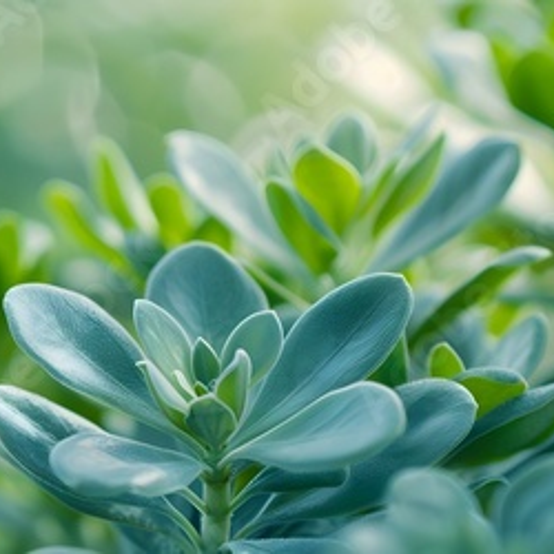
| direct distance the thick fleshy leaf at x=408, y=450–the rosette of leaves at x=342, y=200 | 3.3 inches |
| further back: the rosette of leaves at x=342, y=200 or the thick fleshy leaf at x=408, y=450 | The rosette of leaves |
